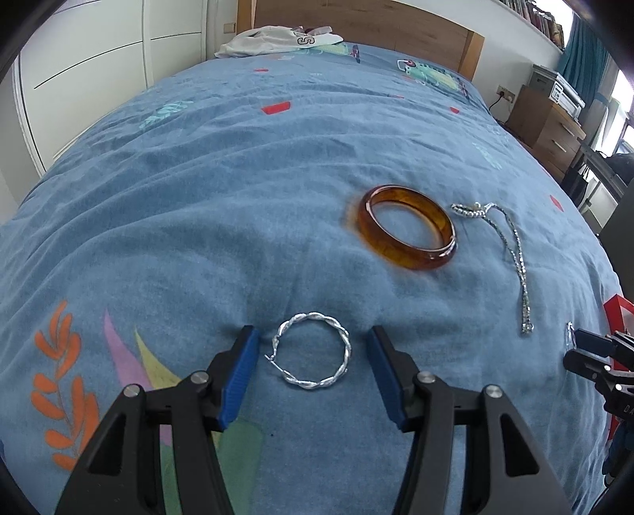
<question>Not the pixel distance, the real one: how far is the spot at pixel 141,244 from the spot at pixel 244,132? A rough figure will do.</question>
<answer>~15 cm.</answer>
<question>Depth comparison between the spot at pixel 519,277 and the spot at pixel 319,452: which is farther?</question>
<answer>The spot at pixel 519,277.</answer>
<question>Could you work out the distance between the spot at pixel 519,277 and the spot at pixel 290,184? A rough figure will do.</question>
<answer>~20 cm.</answer>
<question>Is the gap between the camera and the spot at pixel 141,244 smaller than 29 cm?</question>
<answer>Yes.</answer>
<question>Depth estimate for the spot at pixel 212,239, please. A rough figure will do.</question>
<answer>~13 cm.</answer>
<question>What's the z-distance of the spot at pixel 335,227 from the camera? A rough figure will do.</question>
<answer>~15 cm.</answer>
